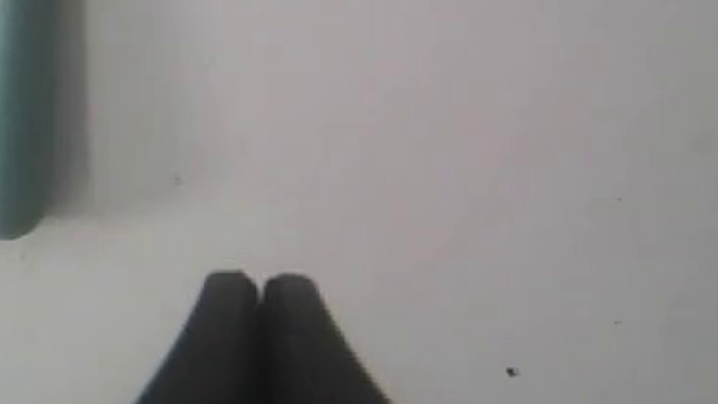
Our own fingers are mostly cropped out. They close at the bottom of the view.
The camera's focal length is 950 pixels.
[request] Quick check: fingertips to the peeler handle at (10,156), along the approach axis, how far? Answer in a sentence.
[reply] Looking down the gripper's axis, the fingertips are behind the peeler handle at (10,156) by 5.9 in.
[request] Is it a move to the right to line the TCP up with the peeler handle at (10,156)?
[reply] no
